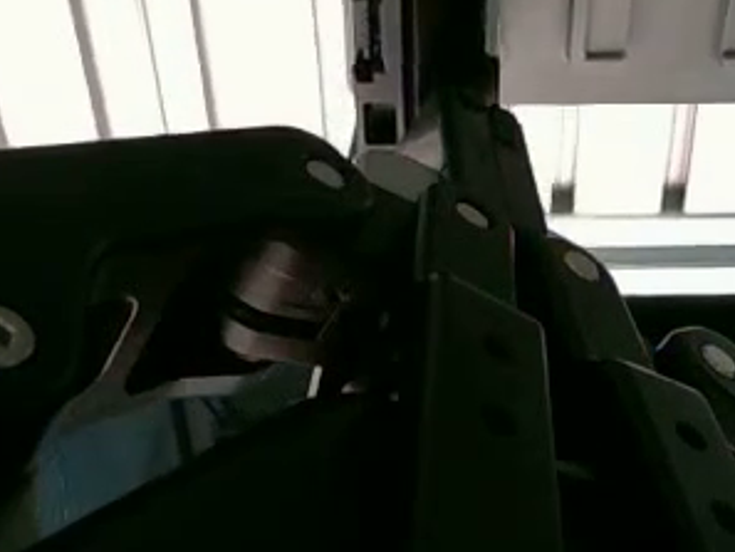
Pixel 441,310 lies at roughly 10 cm from the camera.
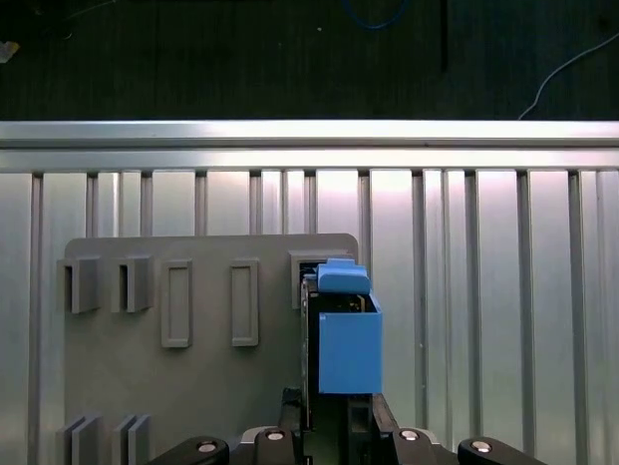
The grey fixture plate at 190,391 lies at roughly 27 cm from the camera.
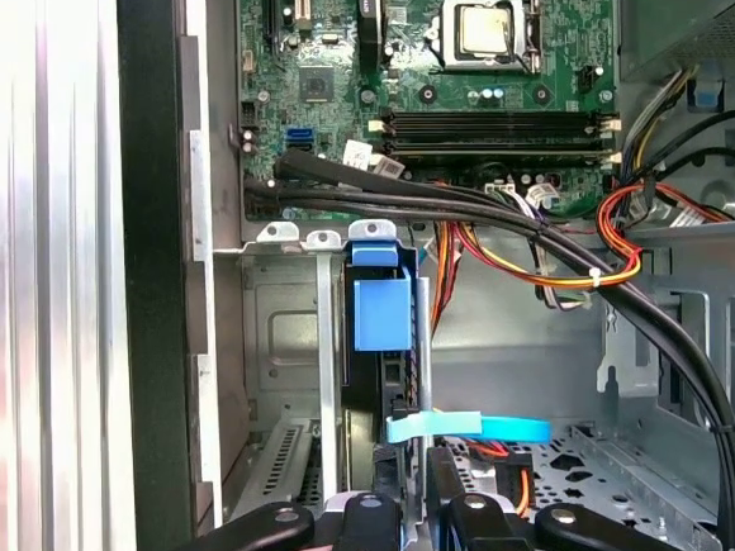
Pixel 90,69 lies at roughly 33 cm from the camera.
